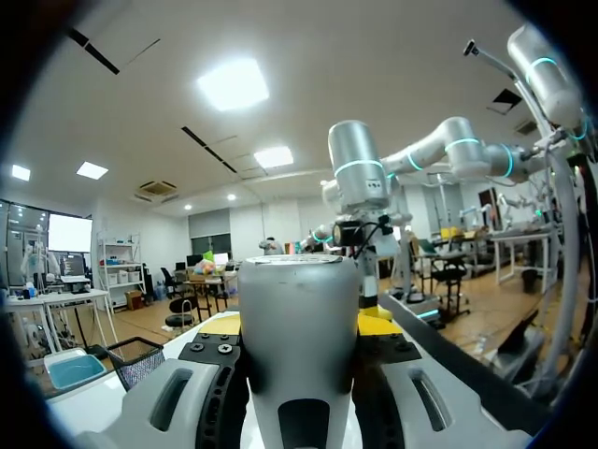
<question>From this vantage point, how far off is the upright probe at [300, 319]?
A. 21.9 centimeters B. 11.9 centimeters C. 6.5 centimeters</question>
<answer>C.</answer>
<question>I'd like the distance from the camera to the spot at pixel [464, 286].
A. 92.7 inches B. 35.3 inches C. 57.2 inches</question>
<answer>A.</answer>
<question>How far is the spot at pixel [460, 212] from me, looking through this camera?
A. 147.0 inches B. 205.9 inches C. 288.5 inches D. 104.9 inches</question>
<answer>A.</answer>
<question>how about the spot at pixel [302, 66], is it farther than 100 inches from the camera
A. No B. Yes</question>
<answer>A.</answer>
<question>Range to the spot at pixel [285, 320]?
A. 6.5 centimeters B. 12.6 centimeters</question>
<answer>A.</answer>
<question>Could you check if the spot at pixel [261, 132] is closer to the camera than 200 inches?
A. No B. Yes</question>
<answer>B.</answer>
